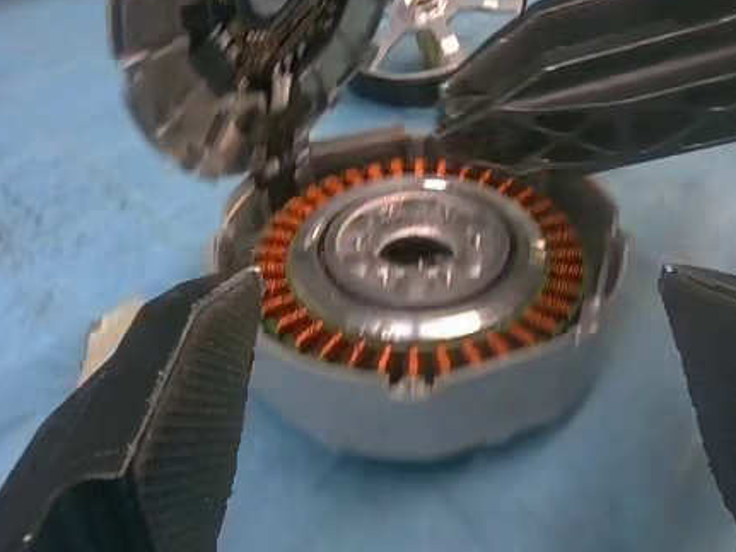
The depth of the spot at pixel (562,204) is 158 millimeters.
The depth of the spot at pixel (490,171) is 167 millimeters.
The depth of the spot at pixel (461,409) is 121 millimeters.
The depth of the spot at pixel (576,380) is 136 millimeters.
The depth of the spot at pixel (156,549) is 65 millimeters.
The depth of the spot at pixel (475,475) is 142 millimeters.
